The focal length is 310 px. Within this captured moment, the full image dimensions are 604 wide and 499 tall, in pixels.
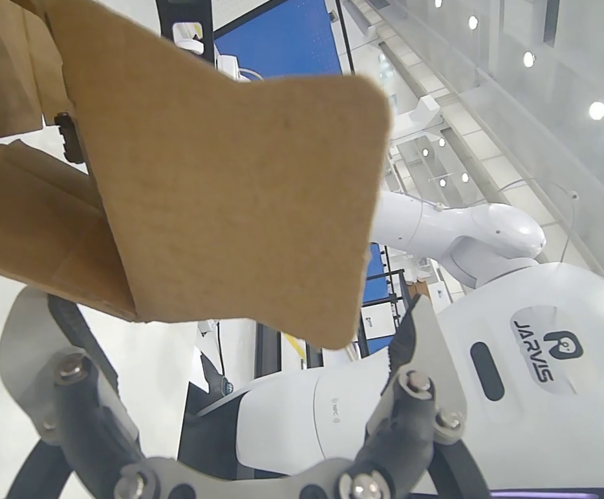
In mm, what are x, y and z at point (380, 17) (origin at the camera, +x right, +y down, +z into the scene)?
(1412, -4196, 6093)

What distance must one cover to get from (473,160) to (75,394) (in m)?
5.931

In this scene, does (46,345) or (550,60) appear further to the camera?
(550,60)

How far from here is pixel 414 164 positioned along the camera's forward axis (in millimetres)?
5861

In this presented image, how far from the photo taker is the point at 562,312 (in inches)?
14.42

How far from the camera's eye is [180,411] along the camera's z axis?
412mm

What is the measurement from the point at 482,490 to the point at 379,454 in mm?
28

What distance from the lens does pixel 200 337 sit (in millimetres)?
1534

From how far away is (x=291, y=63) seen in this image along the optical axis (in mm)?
2720

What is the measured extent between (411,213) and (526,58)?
510.4 centimetres

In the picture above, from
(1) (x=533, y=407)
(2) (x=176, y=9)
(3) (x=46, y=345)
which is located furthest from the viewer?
(1) (x=533, y=407)

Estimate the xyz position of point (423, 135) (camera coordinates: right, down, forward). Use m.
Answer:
(2.050, -1.931, 5.800)

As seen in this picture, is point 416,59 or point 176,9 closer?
point 176,9

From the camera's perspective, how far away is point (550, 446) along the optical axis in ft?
1.011

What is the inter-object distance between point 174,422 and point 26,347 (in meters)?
0.405

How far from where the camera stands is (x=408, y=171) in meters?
5.873

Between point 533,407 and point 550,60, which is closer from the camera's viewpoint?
point 533,407

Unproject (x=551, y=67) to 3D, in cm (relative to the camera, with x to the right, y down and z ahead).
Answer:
(291.9, -212.2, 402.0)

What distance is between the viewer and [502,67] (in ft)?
15.380

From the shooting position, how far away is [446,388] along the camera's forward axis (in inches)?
3.51

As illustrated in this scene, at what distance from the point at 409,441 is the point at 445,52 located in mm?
6574

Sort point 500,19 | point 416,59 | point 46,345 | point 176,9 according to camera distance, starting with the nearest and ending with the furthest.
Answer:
point 46,345, point 176,9, point 500,19, point 416,59

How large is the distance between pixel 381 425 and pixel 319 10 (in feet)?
9.894
